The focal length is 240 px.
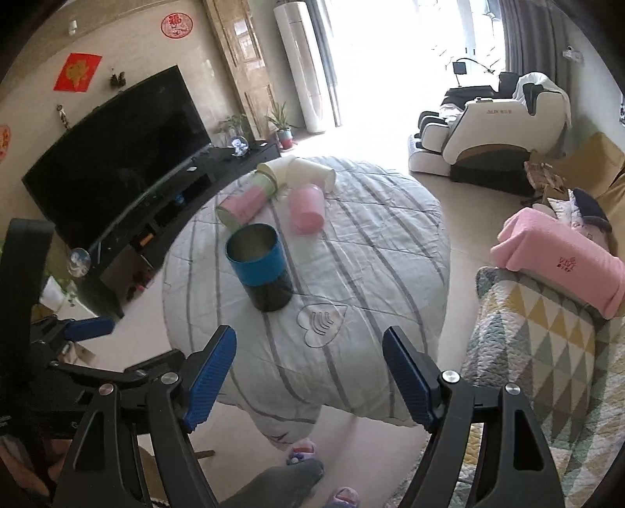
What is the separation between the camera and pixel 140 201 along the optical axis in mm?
1497

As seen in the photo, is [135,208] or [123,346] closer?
[123,346]

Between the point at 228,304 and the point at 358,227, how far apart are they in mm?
250

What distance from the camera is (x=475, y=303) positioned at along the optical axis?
0.958m

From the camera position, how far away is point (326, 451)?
28.70 inches

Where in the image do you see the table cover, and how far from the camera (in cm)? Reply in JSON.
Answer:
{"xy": [371, 273], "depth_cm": 33.9}

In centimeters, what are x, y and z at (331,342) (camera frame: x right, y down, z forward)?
(2.9, 9.2, 28.6)

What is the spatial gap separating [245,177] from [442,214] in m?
0.510

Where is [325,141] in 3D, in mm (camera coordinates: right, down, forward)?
(191, -1396, 2399)

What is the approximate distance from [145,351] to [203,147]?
1.659 meters

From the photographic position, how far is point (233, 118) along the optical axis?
1897mm

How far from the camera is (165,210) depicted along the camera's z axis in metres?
1.648

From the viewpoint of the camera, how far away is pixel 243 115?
1962 mm

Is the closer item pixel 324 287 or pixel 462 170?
pixel 324 287

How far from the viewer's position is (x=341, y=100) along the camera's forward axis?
2.447 metres

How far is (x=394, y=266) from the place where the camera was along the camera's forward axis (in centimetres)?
33.7

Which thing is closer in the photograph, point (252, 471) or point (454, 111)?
point (252, 471)

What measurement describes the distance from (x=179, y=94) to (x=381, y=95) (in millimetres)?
2290
